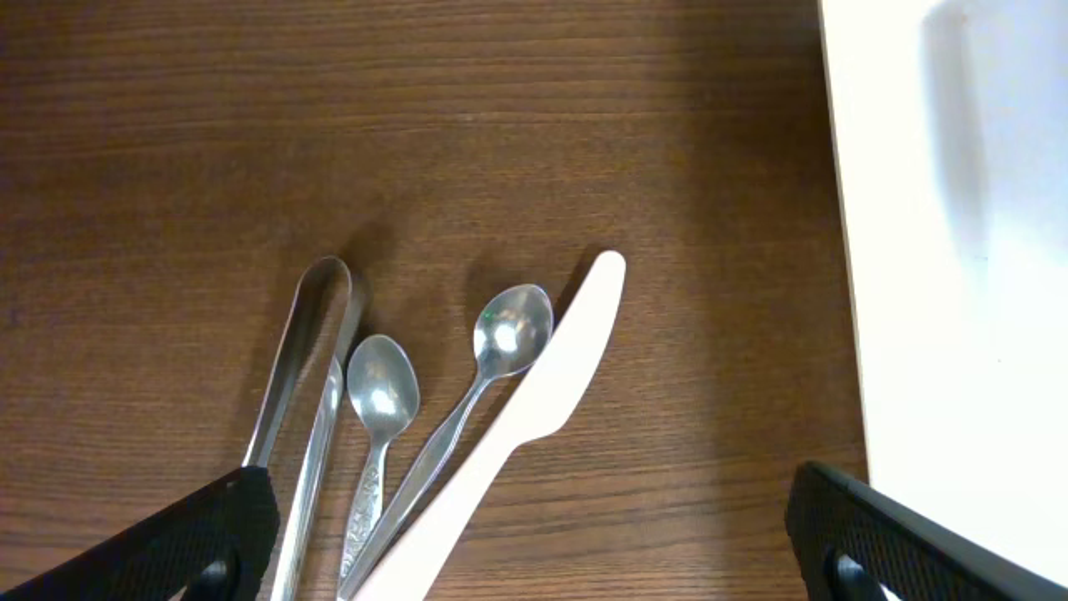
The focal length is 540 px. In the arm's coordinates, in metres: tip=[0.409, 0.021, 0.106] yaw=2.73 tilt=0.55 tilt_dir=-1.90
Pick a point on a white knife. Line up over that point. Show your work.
White knife: pixel (539, 408)
Going straight down, the gripper lands at: (545, 418)
Error right in the image ≈ -0.003 m
Error up in the image ≈ 0.004 m
Image right, in the arm's axes = (cos(yaw), sin(yaw)) = (cos(2.73), sin(2.73)) = (-0.916, 0.400)
Image up, in the arm's axes = (-sin(yaw), cos(yaw)) = (-0.400, -0.916)
Move = error right × image right + error up × image up = -0.003 × (-0.916, 0.400) + 0.004 × (-0.400, -0.916) = (0.001, -0.005) m
New position = tip + move = (0.409, 0.021) + (0.001, -0.005) = (0.410, 0.016) m
Distance to move = √(0.001² + (-0.005)²) = 0.005 m
Lined up already (within 0.02 m)? 0.005 < 0.02, so yes
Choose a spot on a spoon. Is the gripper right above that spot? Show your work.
Spoon: pixel (513, 328)
Going straight down, the gripper lands at: (545, 418)
Error right in the image ≈ -0.012 m
Error up in the image ≈ 0.034 m
Image right, in the arm's axes = (cos(yaw), sin(yaw)) = (cos(2.73), sin(2.73)) = (-0.916, 0.400)
Image up, in the arm's axes = (-sin(yaw), cos(yaw)) = (-0.400, -0.916)
Move = error right × image right + error up × image up = -0.012 × (-0.916, 0.400) + 0.034 × (-0.400, -0.916) = (-0.003, -0.036) m
New position = tip + move = (0.409, 0.021) + (-0.003, -0.036) = (0.406, -0.015) m
Distance to move = √((-0.003)² + (-0.036)²) = 0.036 m
Lined up (within 0.02 m)? 0.036 ≥ 0.02, so no
